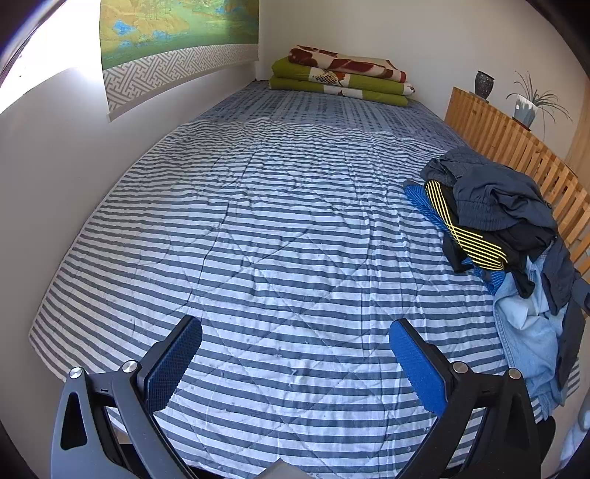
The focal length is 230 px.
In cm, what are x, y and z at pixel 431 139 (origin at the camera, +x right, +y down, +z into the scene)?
(57.1, -46.2, 75.0)

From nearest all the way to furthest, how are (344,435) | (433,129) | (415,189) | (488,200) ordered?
(344,435), (488,200), (415,189), (433,129)

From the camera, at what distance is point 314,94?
3.427 feet

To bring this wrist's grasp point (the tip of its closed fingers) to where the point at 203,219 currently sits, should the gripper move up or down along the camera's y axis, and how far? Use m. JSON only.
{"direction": "up", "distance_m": 0.090}

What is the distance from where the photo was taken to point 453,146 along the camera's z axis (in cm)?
74.9

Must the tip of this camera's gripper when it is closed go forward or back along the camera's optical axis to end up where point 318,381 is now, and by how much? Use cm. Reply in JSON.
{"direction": "forward", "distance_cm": 11.0}

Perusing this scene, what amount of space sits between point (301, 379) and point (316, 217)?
0.270 metres

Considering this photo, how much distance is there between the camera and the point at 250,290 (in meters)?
0.317

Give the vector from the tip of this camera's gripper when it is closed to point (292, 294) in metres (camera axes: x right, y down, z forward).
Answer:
(-0.005, 0.030, 0.184)

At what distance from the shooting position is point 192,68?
0.592m

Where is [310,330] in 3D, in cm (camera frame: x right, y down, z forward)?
(1.8, 10.6, 28.0)

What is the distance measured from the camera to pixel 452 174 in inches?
17.53

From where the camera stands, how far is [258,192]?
45.1cm

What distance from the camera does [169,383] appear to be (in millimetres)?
70

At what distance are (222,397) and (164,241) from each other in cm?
28.9

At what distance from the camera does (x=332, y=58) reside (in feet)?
3.031

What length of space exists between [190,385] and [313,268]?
0.244 meters

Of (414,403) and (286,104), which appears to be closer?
(414,403)

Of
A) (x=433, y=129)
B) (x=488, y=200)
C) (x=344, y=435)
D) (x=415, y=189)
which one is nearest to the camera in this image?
(x=344, y=435)

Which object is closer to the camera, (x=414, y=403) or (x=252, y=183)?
(x=414, y=403)

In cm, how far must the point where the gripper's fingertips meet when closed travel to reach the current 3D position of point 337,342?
17.1

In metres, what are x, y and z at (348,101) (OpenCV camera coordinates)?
(0.276, -0.785, 0.999)

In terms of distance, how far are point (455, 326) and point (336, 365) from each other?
202 millimetres

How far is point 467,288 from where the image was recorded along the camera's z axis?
12.35 inches

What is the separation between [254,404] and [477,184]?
19.30 inches

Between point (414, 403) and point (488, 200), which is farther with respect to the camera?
point (488, 200)

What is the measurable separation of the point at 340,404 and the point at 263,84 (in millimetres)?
1691
